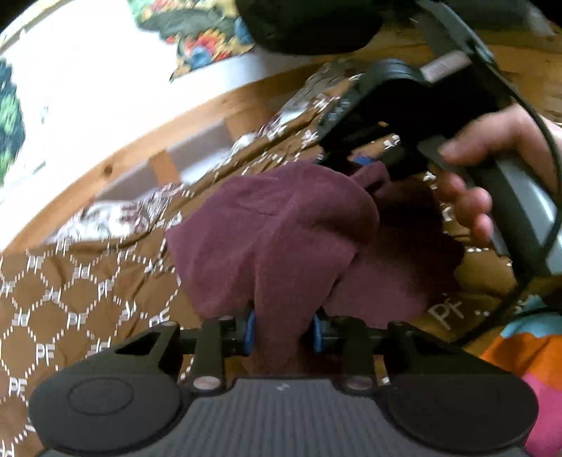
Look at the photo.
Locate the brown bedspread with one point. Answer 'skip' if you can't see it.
(88, 299)
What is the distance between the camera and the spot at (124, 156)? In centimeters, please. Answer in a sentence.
Relative to the camera, the spot at (124, 156) sits at a depth of 44.5 cm.
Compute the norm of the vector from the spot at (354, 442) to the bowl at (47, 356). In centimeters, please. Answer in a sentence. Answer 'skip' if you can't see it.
skip
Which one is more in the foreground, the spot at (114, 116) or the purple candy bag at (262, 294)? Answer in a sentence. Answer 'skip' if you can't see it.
skip
